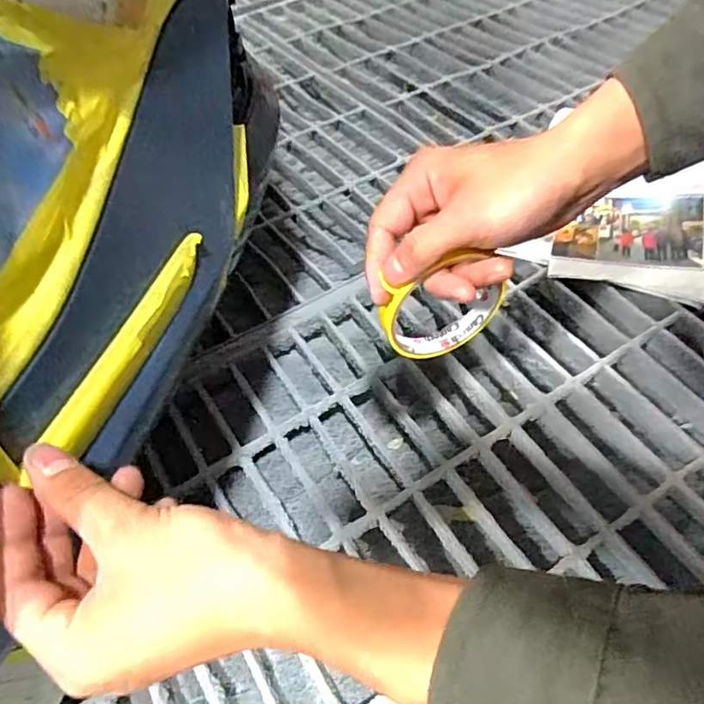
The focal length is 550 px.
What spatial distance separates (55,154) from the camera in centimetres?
28.3

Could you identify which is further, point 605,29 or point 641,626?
point 605,29

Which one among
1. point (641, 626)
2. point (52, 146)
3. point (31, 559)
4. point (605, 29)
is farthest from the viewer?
point (605, 29)

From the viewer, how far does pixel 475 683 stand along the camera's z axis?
156mm

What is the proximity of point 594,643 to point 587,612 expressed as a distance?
0.043 ft

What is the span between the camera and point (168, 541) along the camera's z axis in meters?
0.202

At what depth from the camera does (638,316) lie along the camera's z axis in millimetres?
588

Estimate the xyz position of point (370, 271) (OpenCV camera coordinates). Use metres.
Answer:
(0.014, -0.041, 0.338)

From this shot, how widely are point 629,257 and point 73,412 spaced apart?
1.909ft

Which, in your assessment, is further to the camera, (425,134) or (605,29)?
(605,29)

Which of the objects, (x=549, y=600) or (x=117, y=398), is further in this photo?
(x=117, y=398)

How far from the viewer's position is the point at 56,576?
233 mm

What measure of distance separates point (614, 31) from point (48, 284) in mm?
1151

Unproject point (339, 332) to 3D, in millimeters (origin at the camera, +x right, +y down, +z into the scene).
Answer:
(-9, -12, 663)

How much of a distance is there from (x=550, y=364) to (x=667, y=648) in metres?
0.442

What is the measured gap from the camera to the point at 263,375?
64.7 cm

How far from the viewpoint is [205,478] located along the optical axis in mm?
544

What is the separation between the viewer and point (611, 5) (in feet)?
3.710

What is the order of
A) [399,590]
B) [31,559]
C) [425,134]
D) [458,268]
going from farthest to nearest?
1. [425,134]
2. [458,268]
3. [31,559]
4. [399,590]

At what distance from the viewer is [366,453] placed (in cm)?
60.0

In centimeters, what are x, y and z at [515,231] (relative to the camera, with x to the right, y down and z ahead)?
(9.1, -6.0, 30.5)

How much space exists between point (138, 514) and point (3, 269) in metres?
0.118

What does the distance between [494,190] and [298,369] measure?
1.314ft
